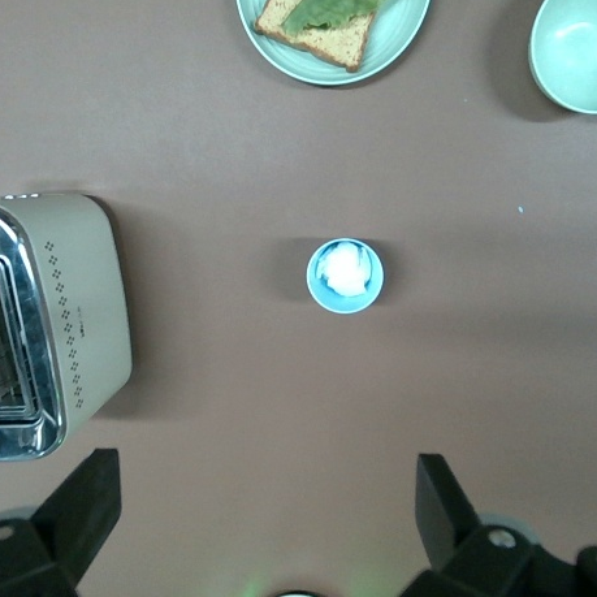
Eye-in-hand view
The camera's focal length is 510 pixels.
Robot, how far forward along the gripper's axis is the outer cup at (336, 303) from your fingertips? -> About 37.5 cm.
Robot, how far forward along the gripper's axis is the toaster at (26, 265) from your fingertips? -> About 28.5 cm.
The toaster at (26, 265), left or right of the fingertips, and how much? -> Left 23.2 cm.
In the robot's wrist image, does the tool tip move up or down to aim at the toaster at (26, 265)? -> Up.
